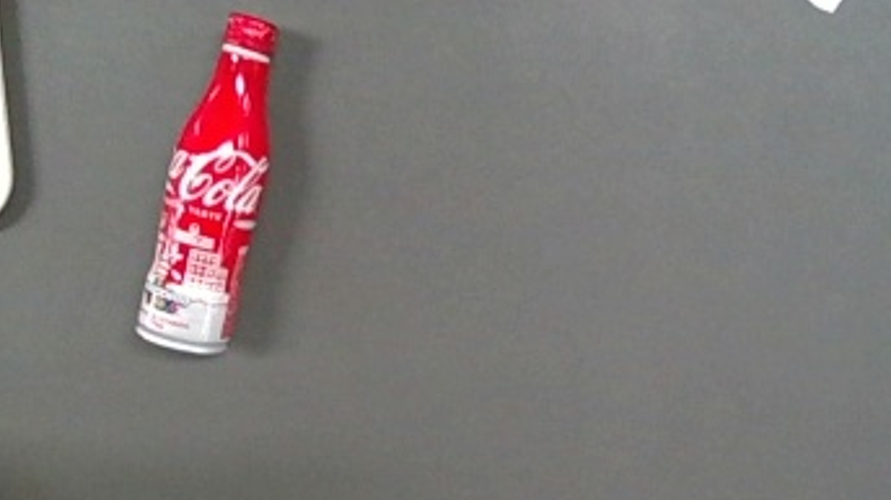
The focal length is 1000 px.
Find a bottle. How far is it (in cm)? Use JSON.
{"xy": [224, 151], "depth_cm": 53.9}
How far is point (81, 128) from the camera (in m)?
0.586
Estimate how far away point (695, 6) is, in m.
0.565
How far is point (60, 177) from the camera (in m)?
0.592
